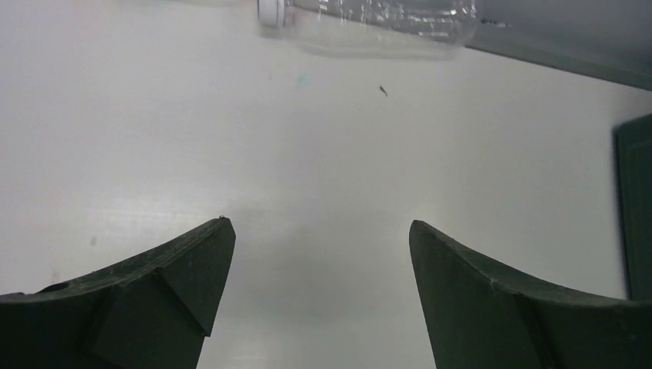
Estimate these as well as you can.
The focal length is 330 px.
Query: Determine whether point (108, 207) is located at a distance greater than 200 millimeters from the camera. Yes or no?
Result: Yes.
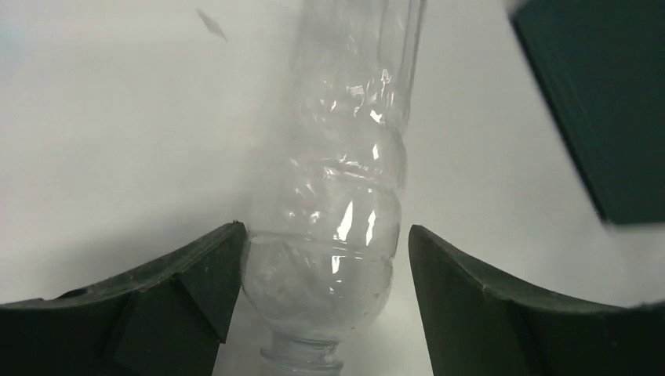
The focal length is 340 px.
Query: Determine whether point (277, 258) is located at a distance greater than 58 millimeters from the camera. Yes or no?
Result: Yes.
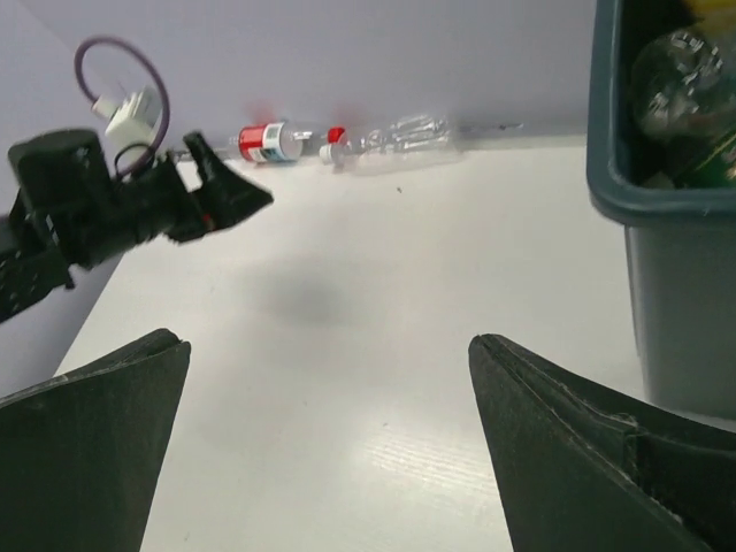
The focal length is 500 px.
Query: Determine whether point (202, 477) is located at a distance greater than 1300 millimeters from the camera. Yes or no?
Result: No.
